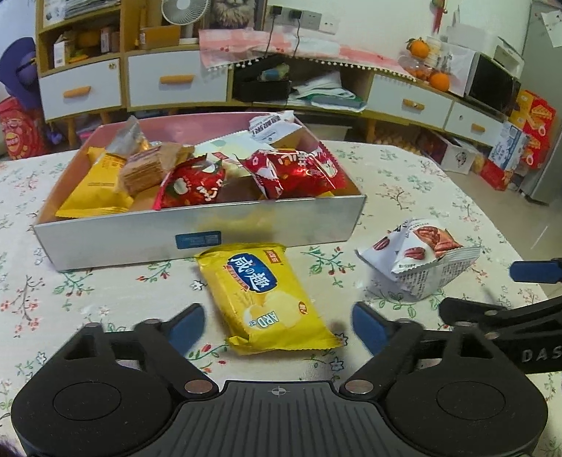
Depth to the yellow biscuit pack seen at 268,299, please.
14.4 cm

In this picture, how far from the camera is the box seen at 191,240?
17.9 cm

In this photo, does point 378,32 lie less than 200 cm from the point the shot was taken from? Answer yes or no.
yes

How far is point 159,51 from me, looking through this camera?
71.2 cm

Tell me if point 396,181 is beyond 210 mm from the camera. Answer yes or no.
yes

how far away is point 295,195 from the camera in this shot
18.4 cm

